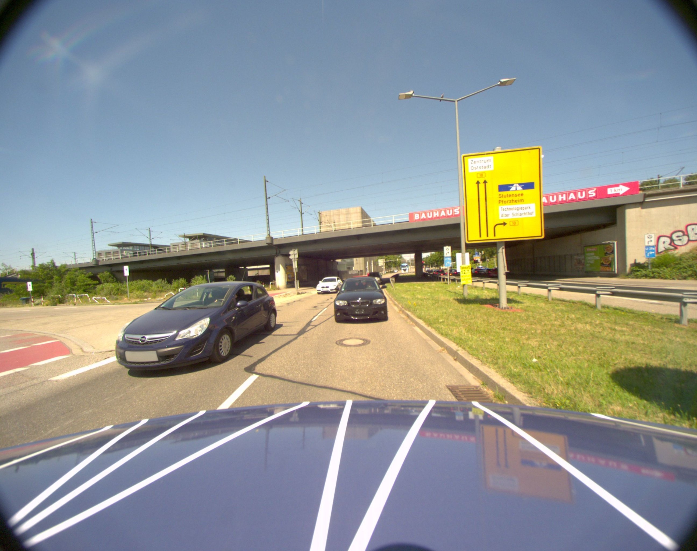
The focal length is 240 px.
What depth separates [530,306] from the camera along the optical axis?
8644 millimetres

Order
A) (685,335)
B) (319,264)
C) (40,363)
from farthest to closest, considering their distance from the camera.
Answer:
(319,264) → (40,363) → (685,335)

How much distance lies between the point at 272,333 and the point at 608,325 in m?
8.74

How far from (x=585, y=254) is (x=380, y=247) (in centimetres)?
2159

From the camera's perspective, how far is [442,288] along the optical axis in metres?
19.6

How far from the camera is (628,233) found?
20.1 meters

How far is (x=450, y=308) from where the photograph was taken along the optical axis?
30.4 feet

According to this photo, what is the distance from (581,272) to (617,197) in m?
8.46

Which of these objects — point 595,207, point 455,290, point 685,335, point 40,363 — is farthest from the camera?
point 595,207

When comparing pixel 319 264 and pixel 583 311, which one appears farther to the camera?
pixel 319 264

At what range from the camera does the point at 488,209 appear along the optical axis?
8212 millimetres

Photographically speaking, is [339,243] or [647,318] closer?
[647,318]

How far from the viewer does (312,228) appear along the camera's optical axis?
101ft

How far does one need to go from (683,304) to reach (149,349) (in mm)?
10347

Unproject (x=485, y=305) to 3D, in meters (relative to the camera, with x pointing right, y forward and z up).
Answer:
(5.52, 9.99, -1.09)

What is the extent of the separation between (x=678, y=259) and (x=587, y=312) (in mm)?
19501

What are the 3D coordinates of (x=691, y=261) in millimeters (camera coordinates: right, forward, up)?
(23348, 16741, 1139)

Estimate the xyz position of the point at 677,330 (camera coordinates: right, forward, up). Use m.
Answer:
(7.24, 5.41, -1.15)

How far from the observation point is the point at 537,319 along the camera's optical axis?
699cm

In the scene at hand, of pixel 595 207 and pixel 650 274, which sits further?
pixel 595 207

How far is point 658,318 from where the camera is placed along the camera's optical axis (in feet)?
21.3

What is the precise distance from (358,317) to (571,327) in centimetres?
528

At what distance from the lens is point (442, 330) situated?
19.3 ft
